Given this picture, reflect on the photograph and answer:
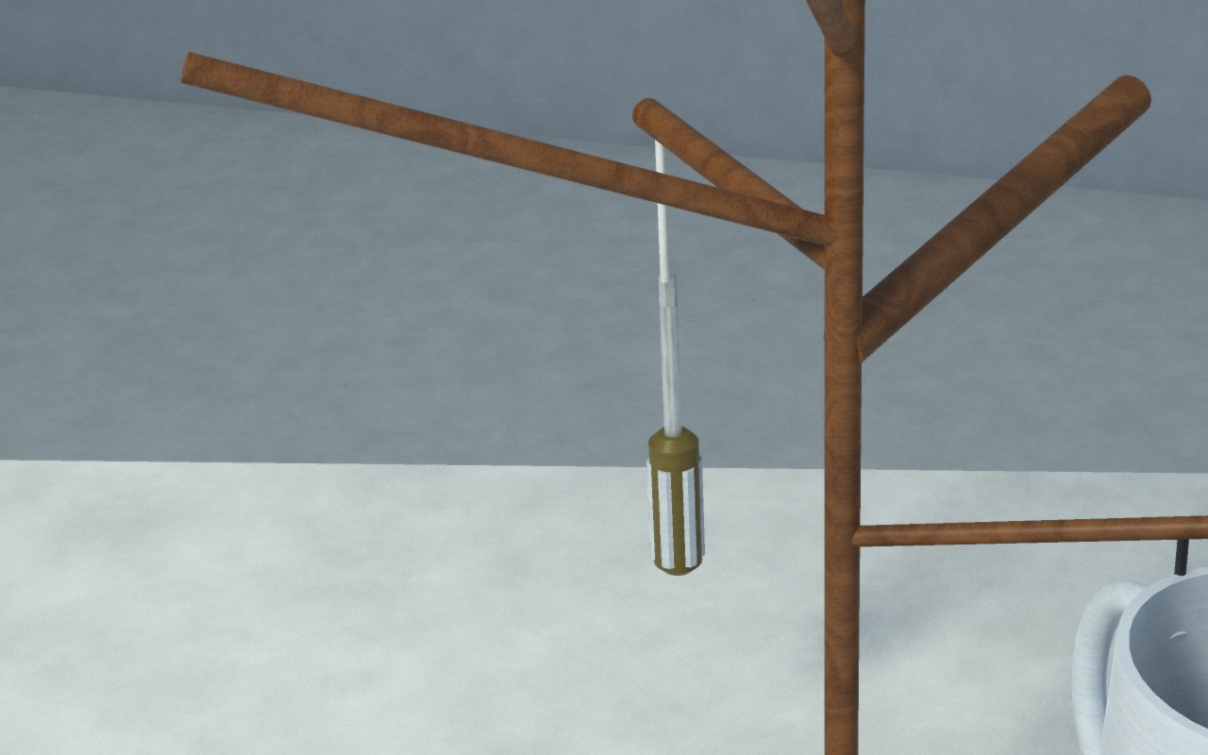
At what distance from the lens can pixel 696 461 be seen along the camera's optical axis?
2.275 ft

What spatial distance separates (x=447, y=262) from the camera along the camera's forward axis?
3134 millimetres

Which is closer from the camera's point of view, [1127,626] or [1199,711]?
[1127,626]

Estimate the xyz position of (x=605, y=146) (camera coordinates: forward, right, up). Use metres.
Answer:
(3.512, 0.002, 0.378)

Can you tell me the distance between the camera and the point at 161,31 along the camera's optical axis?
12.271 feet

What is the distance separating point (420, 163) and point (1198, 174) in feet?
4.00

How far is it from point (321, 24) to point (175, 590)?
9.257 ft

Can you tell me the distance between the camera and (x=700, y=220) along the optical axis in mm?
3227

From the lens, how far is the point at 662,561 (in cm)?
70.8

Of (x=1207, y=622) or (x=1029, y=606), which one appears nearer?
(x=1207, y=622)

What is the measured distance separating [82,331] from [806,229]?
2.55 metres

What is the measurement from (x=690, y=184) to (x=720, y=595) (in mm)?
355

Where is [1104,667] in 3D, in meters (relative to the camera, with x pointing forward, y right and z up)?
(0.613, 0.143, -0.083)

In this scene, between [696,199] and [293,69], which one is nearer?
[696,199]

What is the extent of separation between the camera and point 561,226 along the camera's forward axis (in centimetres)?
323.3

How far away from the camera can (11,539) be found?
93.9 cm

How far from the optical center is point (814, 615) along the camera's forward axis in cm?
85.8
